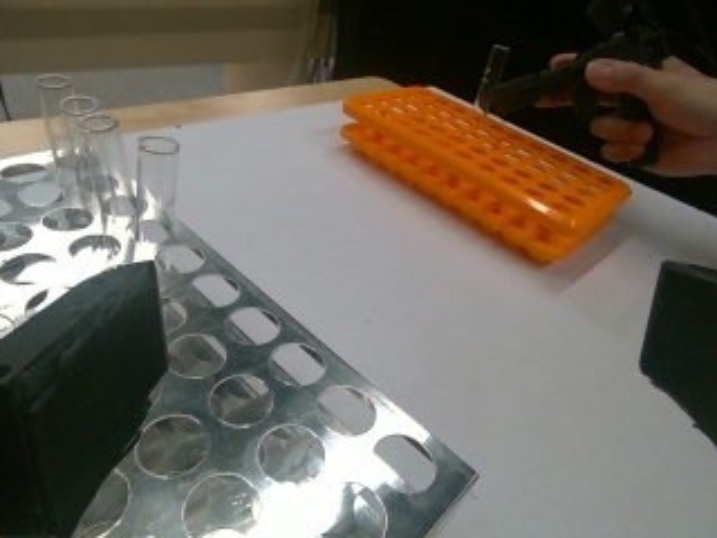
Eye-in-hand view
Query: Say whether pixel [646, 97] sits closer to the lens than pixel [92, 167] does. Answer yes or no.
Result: No.
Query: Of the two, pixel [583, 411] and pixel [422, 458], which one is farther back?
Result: Pixel [583, 411].
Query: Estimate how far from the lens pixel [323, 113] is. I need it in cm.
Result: 54.4cm.
